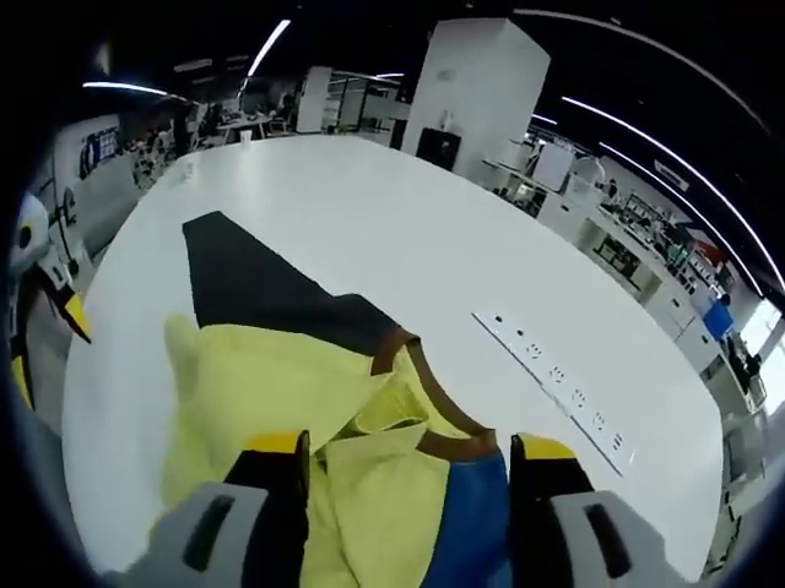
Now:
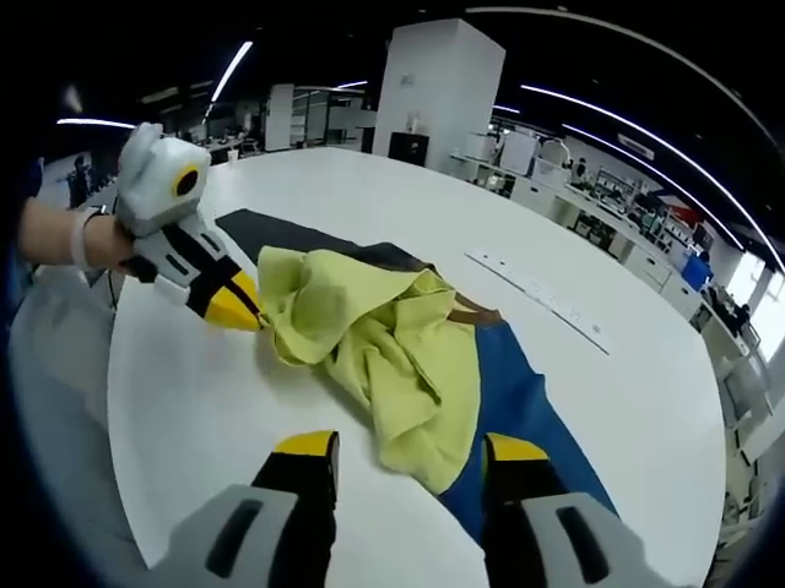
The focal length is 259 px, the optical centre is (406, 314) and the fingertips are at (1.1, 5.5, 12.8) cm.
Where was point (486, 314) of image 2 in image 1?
[474, 441]
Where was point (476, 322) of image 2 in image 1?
[454, 456]
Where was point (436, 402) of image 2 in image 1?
[356, 585]
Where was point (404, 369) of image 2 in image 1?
[327, 528]
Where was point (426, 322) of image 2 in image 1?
[373, 464]
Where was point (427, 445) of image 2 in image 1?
out of view
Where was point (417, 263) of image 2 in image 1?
[393, 334]
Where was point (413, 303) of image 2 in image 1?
[353, 444]
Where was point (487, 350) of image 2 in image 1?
[458, 505]
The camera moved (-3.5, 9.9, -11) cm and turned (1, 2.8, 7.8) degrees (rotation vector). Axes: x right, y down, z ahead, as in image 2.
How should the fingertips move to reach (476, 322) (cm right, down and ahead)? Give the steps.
In image 1: (454, 456)
Lens distortion: too large to triangulate
Depth ~ 28.6 cm
Right of the camera ~ 8.0 cm
Down from the camera ~ 1.0 cm
Offset = (right, down, depth) - fingertips = (8.0, 1.0, 28.6) - (1.1, 5.5, 12.8) = (6.9, -4.5, 15.8) cm
Between the fingers? no
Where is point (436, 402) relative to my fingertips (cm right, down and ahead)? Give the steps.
In image 1: (356, 585)
Lens distortion: too large to triangulate
Depth ~ 19.4 cm
Right of the camera ~ 2.3 cm
Down from the camera ~ 6.9 cm
Offset = (right, down, depth) - fingertips = (2.3, 6.9, 19.4) - (1.1, 5.5, 12.8) = (1.2, 1.4, 6.6) cm
Between the fingers? no
